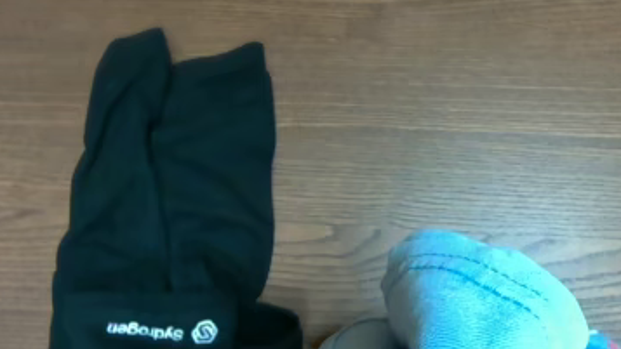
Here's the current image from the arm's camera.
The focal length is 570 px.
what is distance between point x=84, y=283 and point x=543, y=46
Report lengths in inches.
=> 17.2 inches
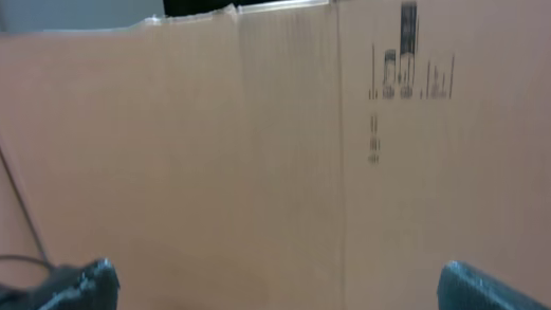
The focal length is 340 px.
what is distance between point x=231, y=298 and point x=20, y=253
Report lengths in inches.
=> 25.7 inches
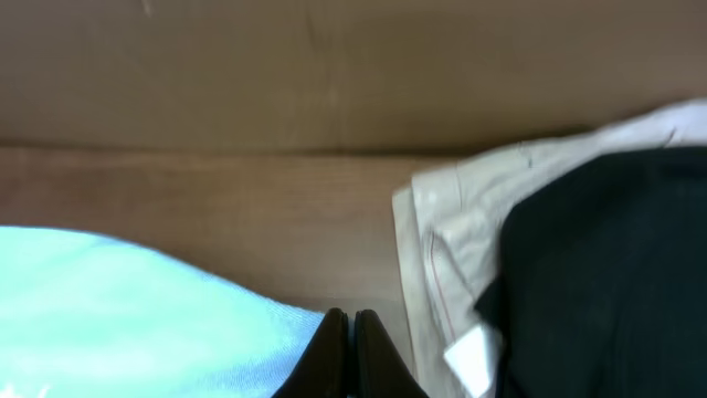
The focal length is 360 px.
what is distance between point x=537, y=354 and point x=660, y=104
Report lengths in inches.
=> 9.6 inches
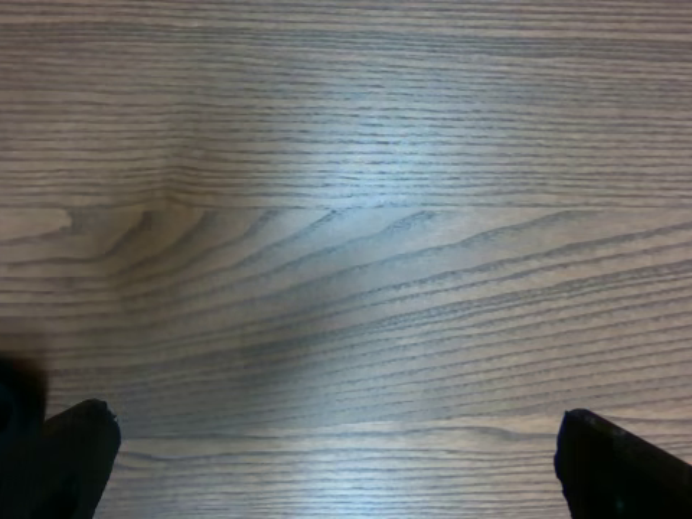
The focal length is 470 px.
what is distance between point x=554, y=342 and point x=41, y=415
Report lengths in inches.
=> 11.2 inches
